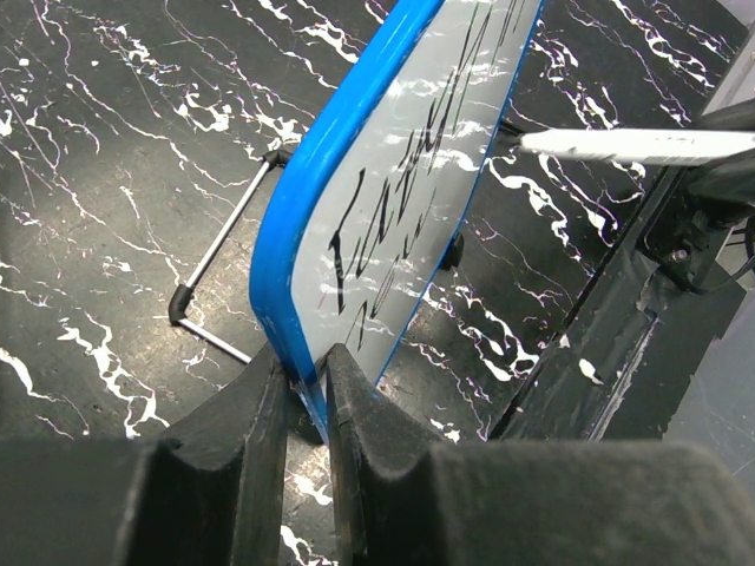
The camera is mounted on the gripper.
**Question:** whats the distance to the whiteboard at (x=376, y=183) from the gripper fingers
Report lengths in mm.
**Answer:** 61 mm

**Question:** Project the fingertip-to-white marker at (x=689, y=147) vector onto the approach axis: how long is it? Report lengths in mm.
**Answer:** 55 mm

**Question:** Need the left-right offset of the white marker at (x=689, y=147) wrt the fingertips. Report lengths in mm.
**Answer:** Right: 122 mm

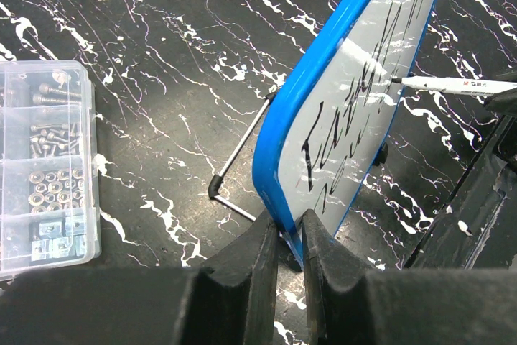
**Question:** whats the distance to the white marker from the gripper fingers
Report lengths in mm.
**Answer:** 146 mm

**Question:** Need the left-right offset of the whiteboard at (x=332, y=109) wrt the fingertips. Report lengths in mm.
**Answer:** Right: 16 mm

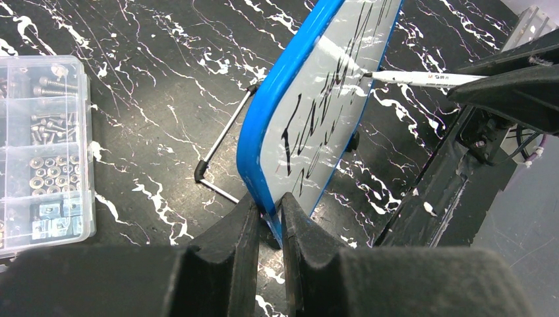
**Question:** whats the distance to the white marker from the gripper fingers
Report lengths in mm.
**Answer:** 147 mm

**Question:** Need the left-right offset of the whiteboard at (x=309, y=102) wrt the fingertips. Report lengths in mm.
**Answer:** Right: 16 mm

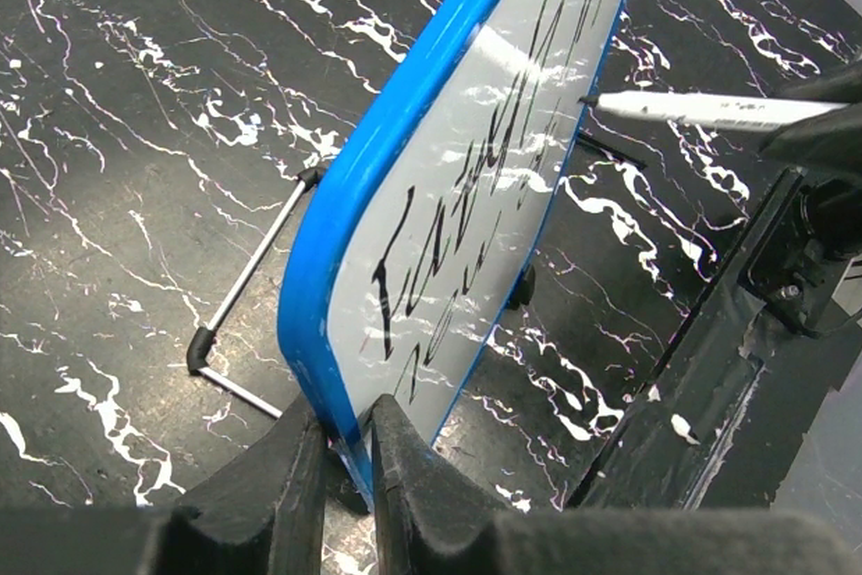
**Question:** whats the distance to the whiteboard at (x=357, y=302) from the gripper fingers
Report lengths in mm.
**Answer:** 62 mm

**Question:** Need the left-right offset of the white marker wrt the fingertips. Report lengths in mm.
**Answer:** Right: 133 mm

